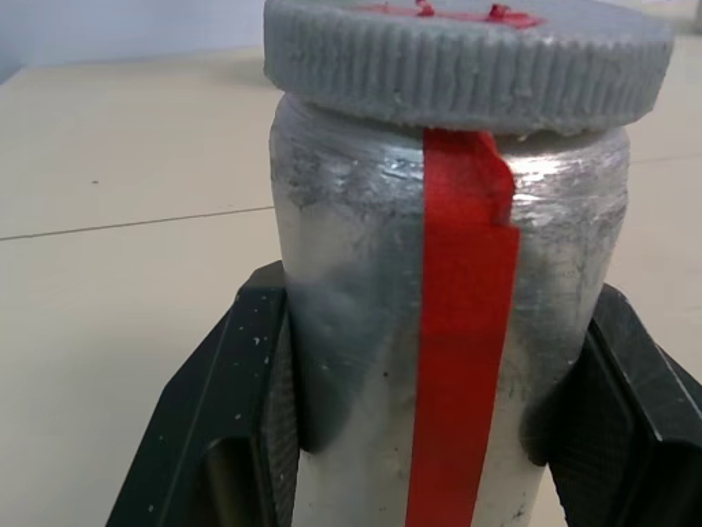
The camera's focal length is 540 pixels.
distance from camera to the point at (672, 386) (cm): 6.0
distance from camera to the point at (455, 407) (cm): 6.3
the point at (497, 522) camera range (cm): 7.7
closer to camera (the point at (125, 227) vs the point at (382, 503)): point at (382, 503)
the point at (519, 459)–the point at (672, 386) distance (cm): 2.2
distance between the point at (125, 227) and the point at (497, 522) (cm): 23.1
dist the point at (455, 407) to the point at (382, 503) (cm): 2.0
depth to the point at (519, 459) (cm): 7.1
